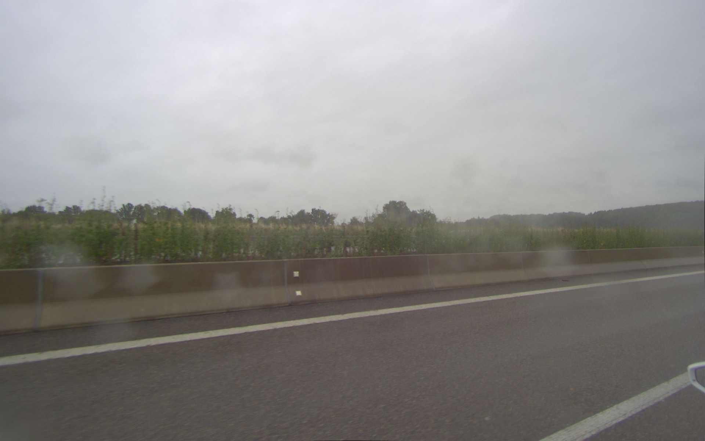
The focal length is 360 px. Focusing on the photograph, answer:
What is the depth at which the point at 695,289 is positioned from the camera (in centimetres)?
878

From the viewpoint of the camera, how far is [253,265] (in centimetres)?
645

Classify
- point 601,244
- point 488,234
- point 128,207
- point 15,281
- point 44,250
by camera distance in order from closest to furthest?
point 15,281 < point 44,250 < point 128,207 < point 488,234 < point 601,244

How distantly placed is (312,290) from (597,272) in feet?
32.8

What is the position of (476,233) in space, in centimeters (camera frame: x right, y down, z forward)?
(339, 27, 1012)

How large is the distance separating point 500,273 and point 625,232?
9418mm

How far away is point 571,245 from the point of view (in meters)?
12.2

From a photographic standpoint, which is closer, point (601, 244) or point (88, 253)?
point (88, 253)

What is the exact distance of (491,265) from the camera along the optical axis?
967 cm

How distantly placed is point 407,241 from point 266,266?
14.2ft

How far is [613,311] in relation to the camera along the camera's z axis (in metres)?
6.43

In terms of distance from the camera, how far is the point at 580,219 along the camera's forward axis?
1322 cm

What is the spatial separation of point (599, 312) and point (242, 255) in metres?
6.37

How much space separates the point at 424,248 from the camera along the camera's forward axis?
9320 mm

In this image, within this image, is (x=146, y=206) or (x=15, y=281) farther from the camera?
(x=146, y=206)

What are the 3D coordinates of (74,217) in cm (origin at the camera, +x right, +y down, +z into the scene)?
(-450, -9, 581)

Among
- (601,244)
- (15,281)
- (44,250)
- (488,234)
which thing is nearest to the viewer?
(15,281)

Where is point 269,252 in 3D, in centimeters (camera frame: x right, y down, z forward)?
(-167, 55, 705)

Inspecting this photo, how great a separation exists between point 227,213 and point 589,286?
347 inches

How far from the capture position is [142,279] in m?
5.60

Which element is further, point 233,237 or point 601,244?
point 601,244

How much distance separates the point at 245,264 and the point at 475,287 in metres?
5.35

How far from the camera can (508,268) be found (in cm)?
998
